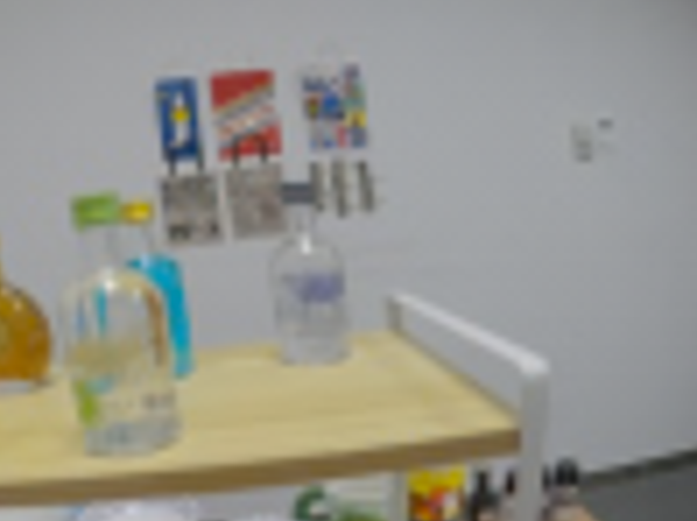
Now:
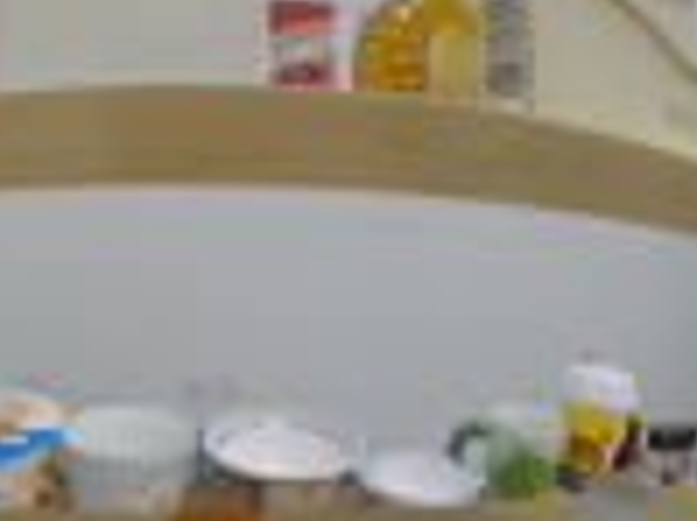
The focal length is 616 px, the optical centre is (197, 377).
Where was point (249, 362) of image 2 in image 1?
hidden
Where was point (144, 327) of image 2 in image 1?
hidden
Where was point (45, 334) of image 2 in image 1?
hidden
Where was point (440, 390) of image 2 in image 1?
hidden
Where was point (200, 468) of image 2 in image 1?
out of view
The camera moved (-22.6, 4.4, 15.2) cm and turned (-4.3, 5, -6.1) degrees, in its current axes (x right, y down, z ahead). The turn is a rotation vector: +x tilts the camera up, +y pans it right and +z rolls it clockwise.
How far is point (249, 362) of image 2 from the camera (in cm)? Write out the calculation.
Same point in image 1: hidden, so can't triangulate
Estimated depth ≈ 201.9 cm
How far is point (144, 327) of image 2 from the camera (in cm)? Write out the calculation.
Same point in image 1: hidden, so can't triangulate
Estimated depth ≈ 197.8 cm
